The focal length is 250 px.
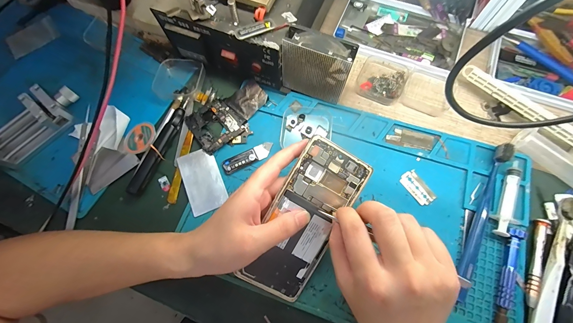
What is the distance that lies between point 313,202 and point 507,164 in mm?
241

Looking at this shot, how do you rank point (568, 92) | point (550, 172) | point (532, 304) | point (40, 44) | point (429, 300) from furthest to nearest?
point (40, 44) → point (568, 92) → point (550, 172) → point (532, 304) → point (429, 300)

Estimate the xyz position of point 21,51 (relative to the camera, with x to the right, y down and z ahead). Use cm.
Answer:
(-39.9, -16.6, 37.3)

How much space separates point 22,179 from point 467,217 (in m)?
0.548

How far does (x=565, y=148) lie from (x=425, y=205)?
20.4 cm

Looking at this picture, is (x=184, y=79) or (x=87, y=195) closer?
(x=87, y=195)

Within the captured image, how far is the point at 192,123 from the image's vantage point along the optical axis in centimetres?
33.4

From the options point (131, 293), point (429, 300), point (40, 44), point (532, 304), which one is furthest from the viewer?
point (131, 293)

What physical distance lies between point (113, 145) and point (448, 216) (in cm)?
42.0

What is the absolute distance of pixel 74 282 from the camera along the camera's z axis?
22.8 centimetres

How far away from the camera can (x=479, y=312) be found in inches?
10.09

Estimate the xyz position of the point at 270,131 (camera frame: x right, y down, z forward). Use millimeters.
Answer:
(-22, -40, 329)

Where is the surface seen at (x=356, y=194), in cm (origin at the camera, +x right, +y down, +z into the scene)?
(7.3, 3.4, 25.8)

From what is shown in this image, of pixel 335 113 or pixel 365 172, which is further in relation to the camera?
pixel 335 113

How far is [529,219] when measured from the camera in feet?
0.923

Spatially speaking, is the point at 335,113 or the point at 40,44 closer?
the point at 335,113

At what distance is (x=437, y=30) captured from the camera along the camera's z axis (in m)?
0.376

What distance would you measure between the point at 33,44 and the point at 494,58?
67.6 cm

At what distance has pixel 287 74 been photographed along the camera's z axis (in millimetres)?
318

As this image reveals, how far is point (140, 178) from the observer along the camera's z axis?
0.302 metres

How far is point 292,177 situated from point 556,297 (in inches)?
11.44

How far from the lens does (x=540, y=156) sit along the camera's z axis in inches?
11.69

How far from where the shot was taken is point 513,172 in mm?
288
